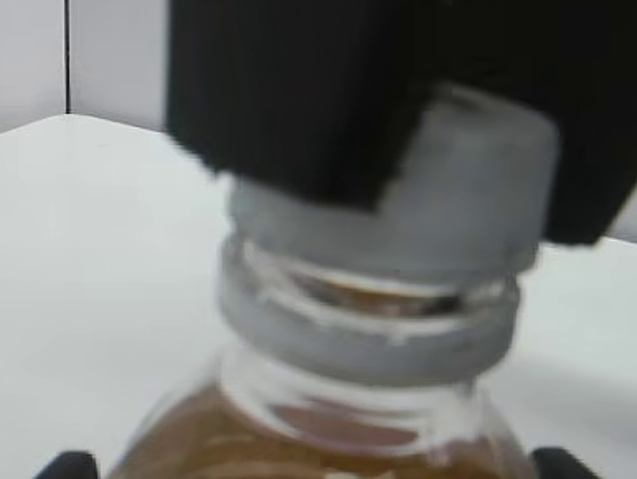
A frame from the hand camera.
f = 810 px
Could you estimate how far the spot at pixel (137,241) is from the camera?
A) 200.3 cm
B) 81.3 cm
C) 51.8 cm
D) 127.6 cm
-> C
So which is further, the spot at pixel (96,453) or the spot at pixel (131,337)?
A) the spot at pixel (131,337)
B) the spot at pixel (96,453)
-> A
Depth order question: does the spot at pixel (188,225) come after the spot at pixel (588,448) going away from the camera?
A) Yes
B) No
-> A
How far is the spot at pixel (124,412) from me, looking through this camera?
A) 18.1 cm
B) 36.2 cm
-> B
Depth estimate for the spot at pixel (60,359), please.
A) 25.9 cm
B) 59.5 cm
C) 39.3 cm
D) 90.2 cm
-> C
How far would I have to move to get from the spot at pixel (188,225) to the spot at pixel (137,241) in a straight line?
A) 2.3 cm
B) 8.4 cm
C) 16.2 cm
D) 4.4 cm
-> D
